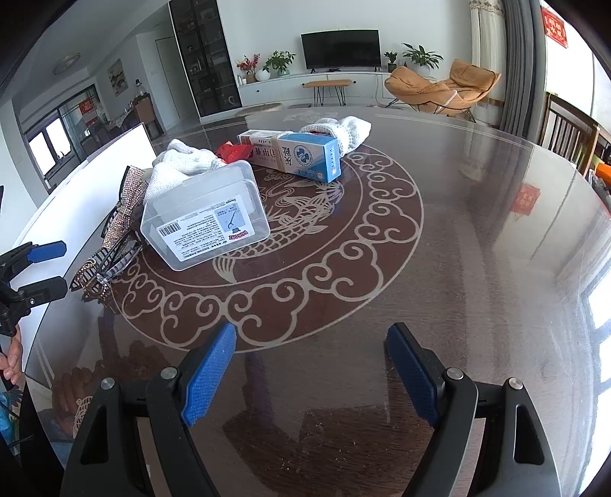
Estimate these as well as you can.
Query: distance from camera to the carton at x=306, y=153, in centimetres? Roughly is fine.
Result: 20
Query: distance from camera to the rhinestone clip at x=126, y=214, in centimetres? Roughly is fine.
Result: 18
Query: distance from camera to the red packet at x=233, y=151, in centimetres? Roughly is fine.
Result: 24
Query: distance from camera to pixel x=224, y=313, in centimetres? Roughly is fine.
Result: 14
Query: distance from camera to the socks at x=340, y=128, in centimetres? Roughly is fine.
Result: 22
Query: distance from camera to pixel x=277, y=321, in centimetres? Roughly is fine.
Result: 13
